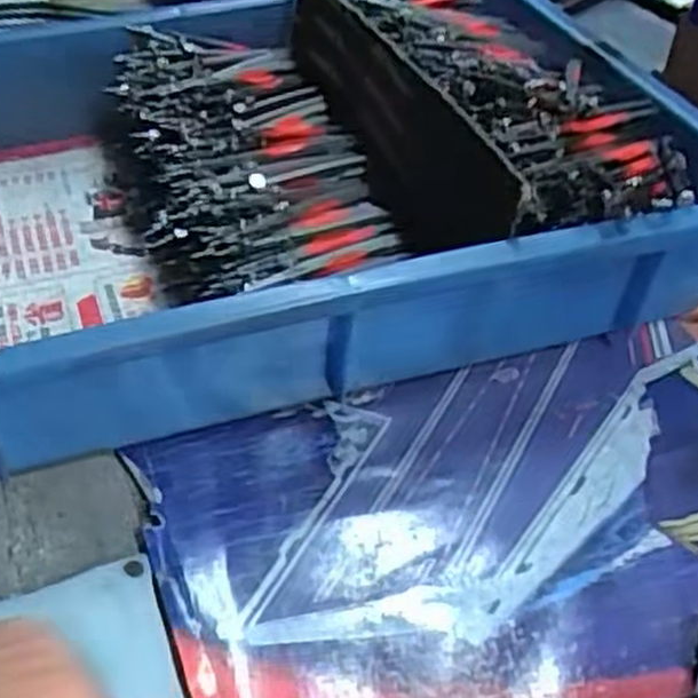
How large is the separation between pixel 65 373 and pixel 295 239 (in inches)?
5.47

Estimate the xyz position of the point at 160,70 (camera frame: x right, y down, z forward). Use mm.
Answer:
(-111, -164, 516)

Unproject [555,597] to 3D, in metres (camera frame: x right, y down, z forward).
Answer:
(0.077, 0.095, 0.359)

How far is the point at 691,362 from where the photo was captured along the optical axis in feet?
1.503

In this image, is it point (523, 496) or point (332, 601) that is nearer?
point (332, 601)

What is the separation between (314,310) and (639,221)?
147mm

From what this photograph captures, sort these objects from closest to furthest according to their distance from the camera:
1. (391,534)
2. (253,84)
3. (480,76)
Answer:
(391,534), (480,76), (253,84)

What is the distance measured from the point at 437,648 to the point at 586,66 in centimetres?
32.9

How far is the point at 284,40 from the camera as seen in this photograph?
0.569 metres

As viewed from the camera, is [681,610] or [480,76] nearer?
[681,610]

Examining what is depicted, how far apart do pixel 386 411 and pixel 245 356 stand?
87 millimetres

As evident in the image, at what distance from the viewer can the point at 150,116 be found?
0.504m

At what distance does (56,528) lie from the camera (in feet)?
1.184

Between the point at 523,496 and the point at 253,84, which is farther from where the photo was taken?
the point at 253,84

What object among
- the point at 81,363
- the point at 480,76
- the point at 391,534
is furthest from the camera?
the point at 480,76

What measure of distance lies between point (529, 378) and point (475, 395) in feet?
0.097

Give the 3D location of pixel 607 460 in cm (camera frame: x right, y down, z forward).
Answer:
(11.0, 4.8, 40.9)

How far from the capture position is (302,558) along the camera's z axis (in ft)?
1.178

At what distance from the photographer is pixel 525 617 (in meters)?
0.351

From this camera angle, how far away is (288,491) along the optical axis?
0.381 meters

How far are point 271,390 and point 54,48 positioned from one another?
0.878 ft

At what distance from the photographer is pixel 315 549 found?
36.3cm

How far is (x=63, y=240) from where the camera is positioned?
19.32 inches
